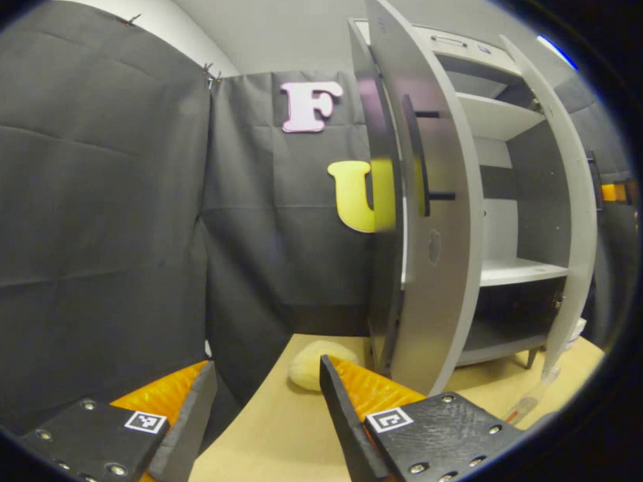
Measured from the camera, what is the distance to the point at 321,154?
3.588 ft

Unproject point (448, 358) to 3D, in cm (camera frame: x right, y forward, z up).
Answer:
(14.8, 22.2, -14.3)

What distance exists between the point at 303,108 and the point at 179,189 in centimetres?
80.0

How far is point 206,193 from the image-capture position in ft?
3.475

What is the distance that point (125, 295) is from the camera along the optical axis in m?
0.604

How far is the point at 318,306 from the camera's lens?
1.055 meters

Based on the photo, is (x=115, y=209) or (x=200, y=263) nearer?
(x=115, y=209)

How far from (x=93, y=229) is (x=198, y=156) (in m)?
0.692

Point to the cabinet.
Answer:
(501, 209)

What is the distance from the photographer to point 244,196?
106.6 cm

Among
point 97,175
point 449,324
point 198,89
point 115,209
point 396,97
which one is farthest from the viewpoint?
point 198,89

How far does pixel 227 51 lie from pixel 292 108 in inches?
88.73

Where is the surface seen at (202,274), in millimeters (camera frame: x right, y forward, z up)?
(-528, 1017, -178)

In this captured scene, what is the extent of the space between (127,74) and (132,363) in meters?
1.247

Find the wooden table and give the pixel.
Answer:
(274, 450)

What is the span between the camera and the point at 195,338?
920 mm

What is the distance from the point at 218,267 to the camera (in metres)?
1.054

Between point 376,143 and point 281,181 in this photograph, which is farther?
point 281,181

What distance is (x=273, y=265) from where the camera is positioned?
1.064 m
